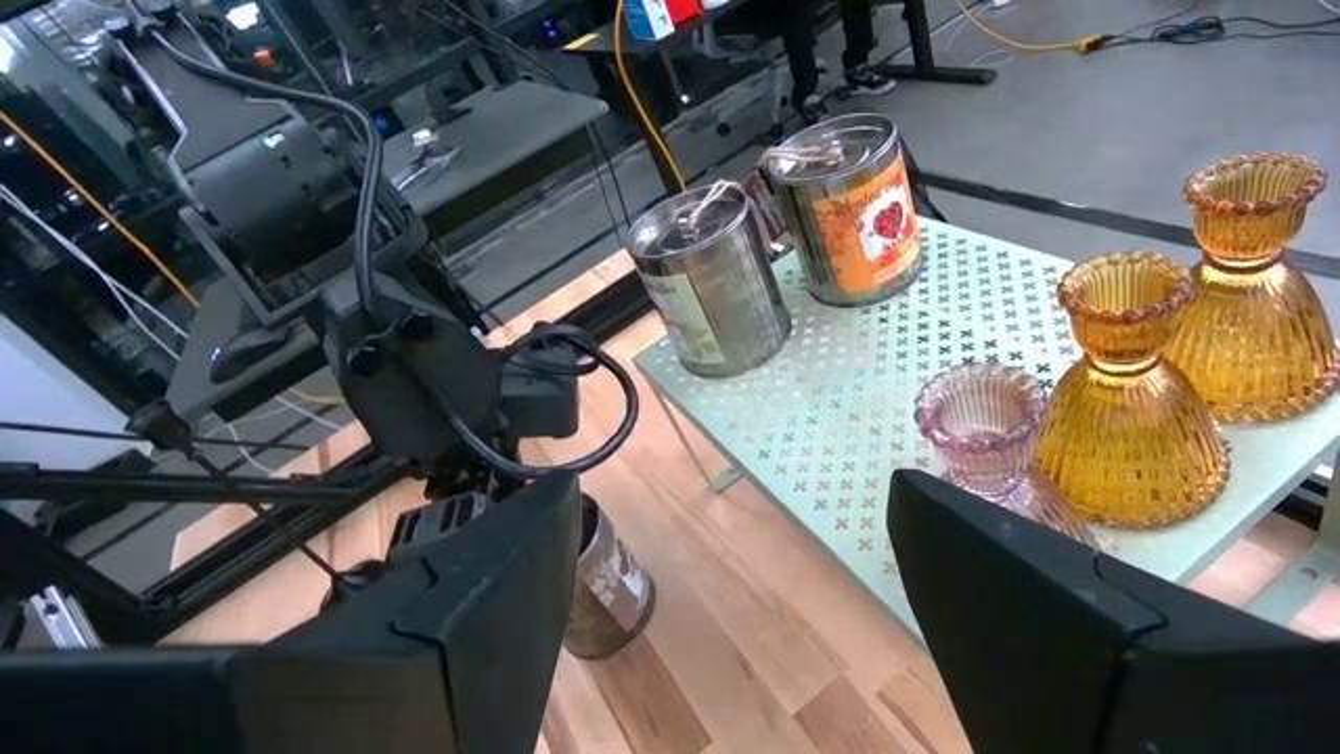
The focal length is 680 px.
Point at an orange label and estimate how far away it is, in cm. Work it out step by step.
Pixel: (867, 218)
Opposite edges: (823, 242), (913, 214)
Size in the image = sqrt((913 - 823)^2 + (242 - 214)^2) = 94 px
True size: about 5.6 cm
Distance = focal length * true size / size in the image = 680 * 5.6 / 94 = 40.5 cm
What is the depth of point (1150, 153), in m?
2.03
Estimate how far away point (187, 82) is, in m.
0.35
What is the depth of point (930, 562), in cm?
9.2
